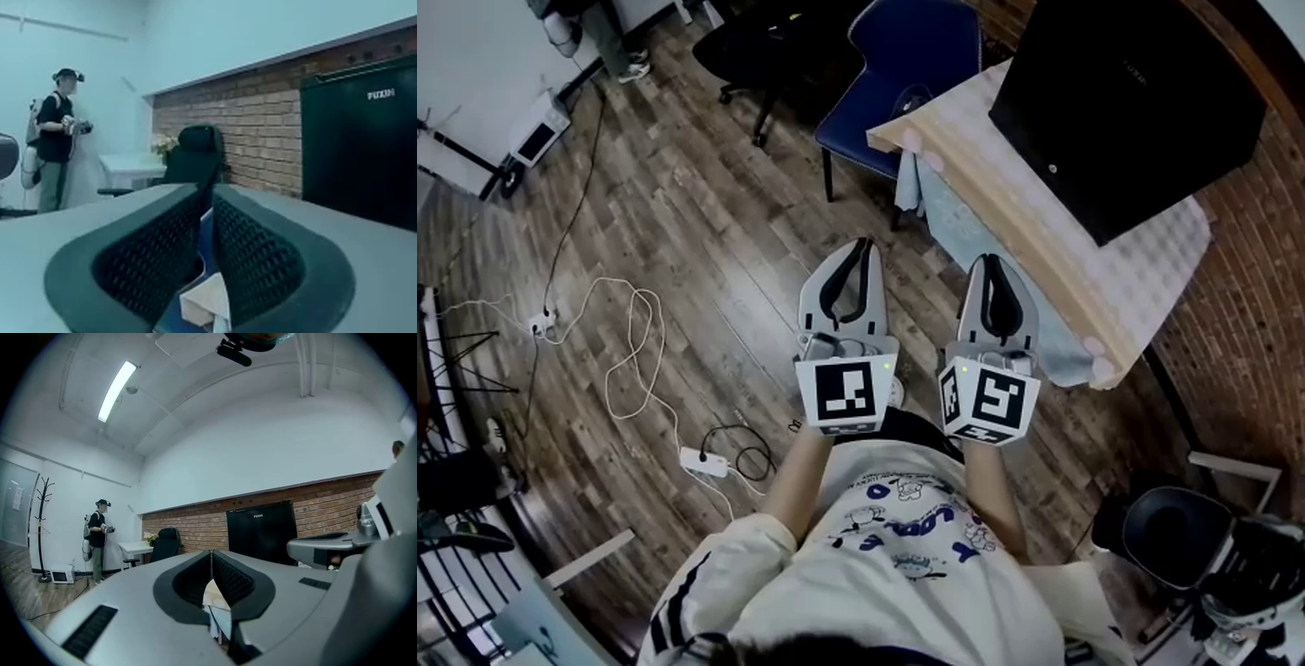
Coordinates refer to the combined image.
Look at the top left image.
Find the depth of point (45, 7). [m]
1.972 meters
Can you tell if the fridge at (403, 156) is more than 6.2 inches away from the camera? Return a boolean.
true
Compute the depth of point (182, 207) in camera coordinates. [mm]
104 millimeters
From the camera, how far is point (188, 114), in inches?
80.3 inches
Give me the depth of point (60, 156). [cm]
220.7 centimeters
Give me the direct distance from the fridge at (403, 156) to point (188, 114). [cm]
179.3 centimeters
